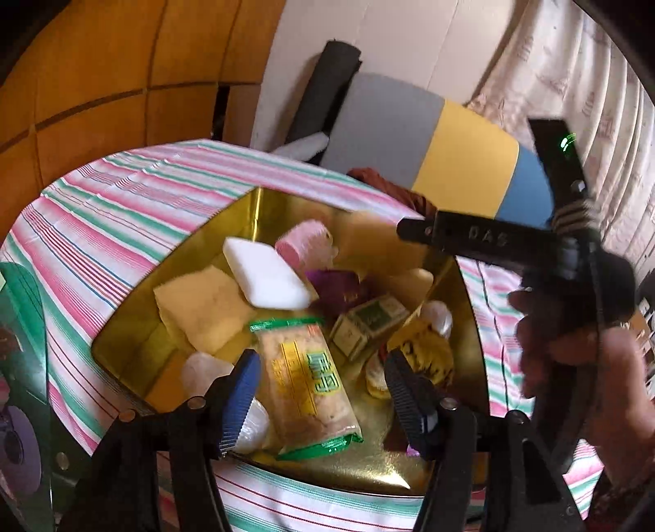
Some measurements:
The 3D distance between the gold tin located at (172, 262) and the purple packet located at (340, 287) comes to 14.8 cm.
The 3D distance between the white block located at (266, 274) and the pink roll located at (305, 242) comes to 7.5 cm.
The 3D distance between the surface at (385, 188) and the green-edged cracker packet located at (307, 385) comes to 49.3 cm.
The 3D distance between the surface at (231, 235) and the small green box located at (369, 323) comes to 18.2 cm.
